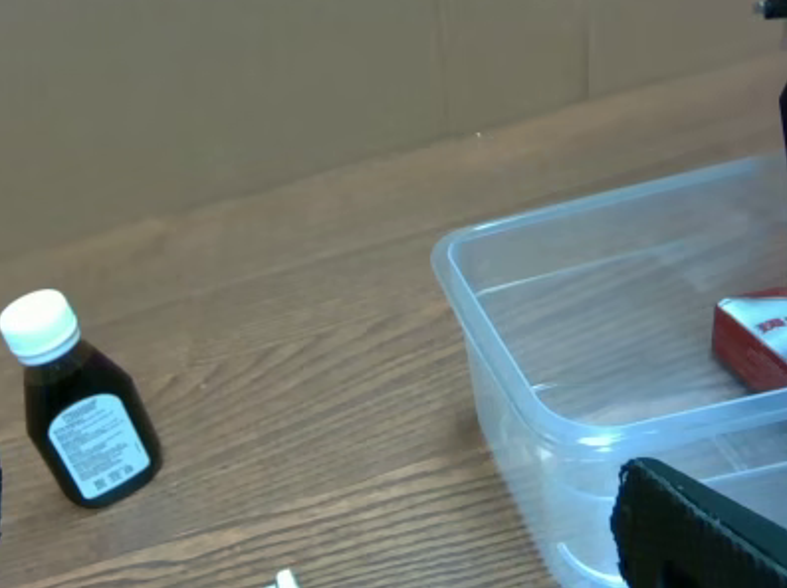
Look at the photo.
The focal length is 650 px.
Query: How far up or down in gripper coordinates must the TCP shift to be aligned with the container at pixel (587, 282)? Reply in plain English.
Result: The gripper's vertical error to the container at pixel (587, 282), expressed in its own frame, is 0.076 m down.
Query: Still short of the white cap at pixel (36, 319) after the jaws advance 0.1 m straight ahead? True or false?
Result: True
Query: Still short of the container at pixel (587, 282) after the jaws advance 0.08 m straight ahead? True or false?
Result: True
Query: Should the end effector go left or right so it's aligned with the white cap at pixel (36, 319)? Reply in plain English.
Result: To grasp the white cap at pixel (36, 319), the jaws have to slide left.
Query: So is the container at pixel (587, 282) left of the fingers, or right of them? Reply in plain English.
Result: Compared with the jaws, the container at pixel (587, 282) is off to the right.
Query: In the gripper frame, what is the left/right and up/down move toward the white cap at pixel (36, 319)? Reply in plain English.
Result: The in-plane displacement from the gripper axis to the white cap at pixel (36, 319) amounts to 0.116 m left and 0.075 m down.
